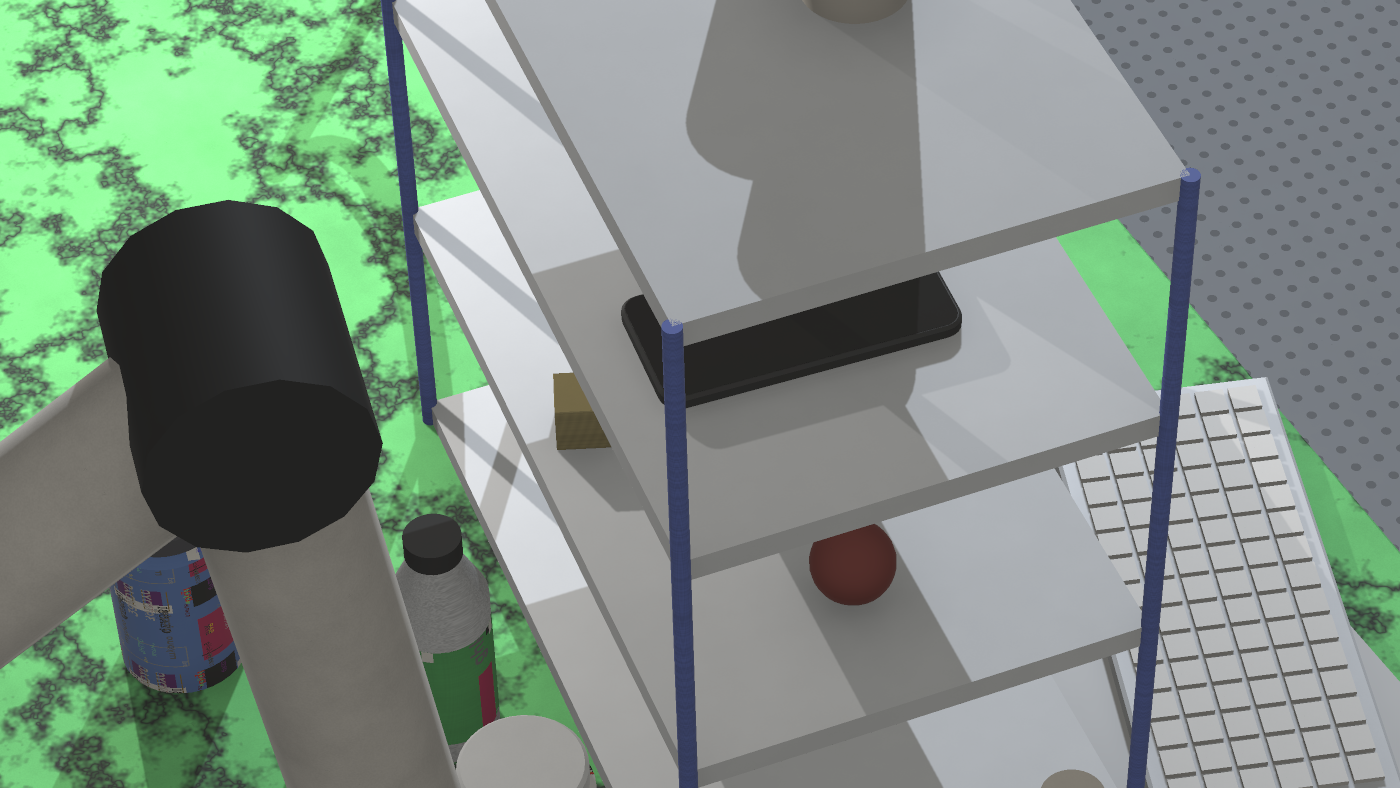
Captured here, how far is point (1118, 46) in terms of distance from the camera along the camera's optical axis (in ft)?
12.721

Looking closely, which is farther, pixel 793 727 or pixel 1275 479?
pixel 1275 479

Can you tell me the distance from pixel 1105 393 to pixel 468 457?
504 millimetres

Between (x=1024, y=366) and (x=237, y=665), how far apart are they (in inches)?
20.28

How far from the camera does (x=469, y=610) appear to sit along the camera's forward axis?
2125mm

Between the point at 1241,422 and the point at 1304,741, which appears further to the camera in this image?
the point at 1241,422

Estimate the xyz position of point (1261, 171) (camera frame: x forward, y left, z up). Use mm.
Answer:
(3759, -504, 200)

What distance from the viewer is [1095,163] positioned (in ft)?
5.985

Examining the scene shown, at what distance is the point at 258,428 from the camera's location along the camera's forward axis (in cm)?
143.3

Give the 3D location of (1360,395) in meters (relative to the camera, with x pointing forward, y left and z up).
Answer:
(3.567, -0.563, -0.001)

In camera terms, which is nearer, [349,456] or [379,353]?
[349,456]

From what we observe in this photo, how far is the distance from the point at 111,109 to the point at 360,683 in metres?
1.051

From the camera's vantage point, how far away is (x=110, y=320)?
147.8cm

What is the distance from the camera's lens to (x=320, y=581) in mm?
1519

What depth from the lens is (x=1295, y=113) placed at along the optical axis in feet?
12.501

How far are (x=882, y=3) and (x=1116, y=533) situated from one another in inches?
19.23

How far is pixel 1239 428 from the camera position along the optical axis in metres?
2.330
